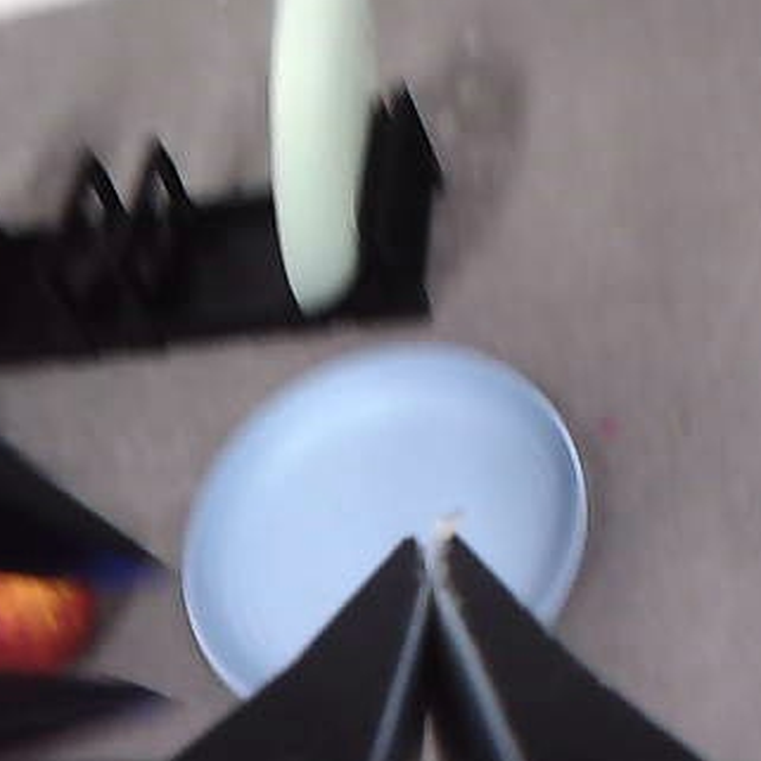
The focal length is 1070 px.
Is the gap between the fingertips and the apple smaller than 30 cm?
no

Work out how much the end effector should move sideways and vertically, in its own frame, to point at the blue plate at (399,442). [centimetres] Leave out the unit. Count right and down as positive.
[-1.8, 17.0]

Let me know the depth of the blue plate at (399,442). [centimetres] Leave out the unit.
55.5

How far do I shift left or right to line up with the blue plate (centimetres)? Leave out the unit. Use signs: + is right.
-1.8

